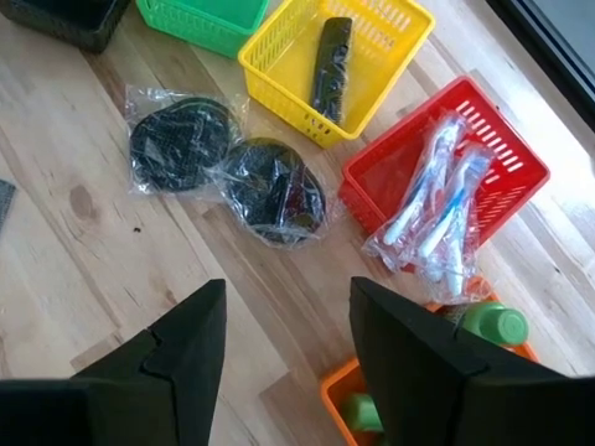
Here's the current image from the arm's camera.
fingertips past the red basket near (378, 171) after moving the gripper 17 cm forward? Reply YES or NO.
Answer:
NO.
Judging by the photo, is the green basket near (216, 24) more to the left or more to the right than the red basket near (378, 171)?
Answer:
left
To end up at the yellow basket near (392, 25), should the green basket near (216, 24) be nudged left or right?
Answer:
right
